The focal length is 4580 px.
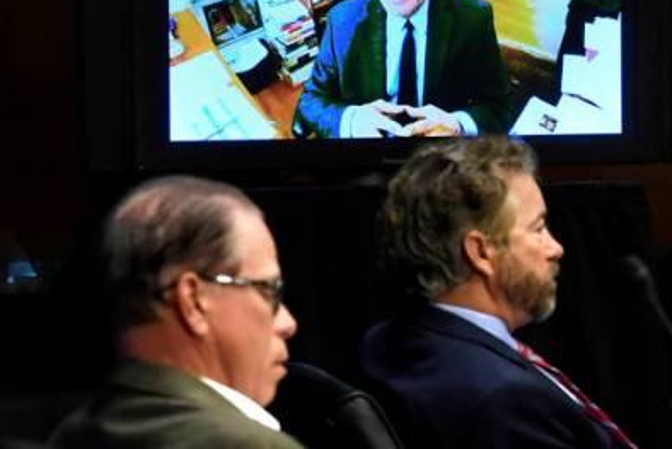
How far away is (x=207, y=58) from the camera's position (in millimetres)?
10186

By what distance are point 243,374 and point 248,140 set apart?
5.22 meters

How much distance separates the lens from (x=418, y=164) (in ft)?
22.0

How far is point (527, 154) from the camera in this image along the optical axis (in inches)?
268

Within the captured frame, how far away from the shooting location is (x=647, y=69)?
403 inches

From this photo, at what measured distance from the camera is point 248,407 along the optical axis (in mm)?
4880

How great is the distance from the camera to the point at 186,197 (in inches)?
199

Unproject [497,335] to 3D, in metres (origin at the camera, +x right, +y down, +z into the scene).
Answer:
(0.22, 0.15, 6.27)

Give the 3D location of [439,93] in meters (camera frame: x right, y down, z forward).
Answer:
(0.23, -0.29, 10.16)

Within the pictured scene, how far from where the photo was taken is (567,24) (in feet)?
33.6

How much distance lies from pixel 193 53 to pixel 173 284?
17.4 ft

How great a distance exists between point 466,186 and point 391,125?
351 cm

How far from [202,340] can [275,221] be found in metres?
4.64

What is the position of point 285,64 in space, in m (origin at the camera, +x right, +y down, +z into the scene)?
(-0.11, -0.36, 10.19)

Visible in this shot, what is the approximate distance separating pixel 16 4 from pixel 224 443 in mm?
7724

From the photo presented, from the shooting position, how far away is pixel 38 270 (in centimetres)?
1129

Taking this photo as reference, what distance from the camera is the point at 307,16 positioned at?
10208mm
